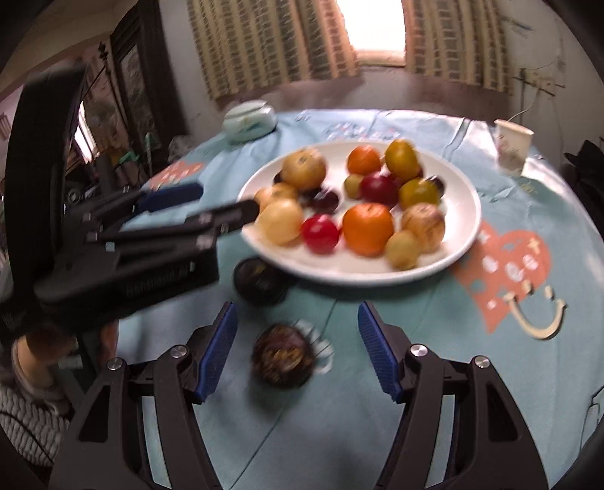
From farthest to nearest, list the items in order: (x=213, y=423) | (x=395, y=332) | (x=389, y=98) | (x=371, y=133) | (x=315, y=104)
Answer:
(x=315, y=104) → (x=389, y=98) → (x=371, y=133) → (x=213, y=423) → (x=395, y=332)

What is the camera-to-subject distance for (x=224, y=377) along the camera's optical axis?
0.142 m

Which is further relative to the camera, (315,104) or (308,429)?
(315,104)

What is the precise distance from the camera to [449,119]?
0.418m

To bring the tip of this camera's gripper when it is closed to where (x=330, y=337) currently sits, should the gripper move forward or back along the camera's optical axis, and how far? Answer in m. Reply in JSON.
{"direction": "forward", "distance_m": 0.024}

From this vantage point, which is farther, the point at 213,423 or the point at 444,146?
the point at 444,146

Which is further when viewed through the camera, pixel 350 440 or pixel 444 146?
pixel 444 146

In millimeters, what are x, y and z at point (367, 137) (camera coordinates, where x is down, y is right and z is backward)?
(-216, 134, -409)

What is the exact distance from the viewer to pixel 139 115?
1.236m

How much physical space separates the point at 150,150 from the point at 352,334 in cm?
190.1

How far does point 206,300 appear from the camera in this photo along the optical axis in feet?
0.647

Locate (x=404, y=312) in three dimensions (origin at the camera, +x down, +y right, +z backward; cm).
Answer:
(4.8, 7.7, -15.3)

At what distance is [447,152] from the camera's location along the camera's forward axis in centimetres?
31.0

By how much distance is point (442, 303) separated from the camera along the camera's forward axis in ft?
0.489

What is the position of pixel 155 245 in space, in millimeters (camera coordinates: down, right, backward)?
(0, -58, -81)

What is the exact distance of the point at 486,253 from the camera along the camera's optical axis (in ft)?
0.550

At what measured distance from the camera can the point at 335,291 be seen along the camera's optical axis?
17.8 centimetres

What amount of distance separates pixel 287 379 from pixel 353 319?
0.066 meters

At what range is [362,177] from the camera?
0.824ft

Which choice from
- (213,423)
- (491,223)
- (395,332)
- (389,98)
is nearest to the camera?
(395,332)

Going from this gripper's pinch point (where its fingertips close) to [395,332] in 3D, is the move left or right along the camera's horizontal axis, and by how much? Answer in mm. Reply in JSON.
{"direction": "right", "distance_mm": 41}

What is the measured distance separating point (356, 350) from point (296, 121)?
0.554 metres

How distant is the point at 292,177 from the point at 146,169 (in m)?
1.911

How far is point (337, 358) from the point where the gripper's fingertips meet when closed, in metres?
0.047

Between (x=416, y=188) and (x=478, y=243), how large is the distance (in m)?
0.085

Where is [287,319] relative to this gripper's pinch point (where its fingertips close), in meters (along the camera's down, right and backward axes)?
(0.019, -0.010, -0.041)
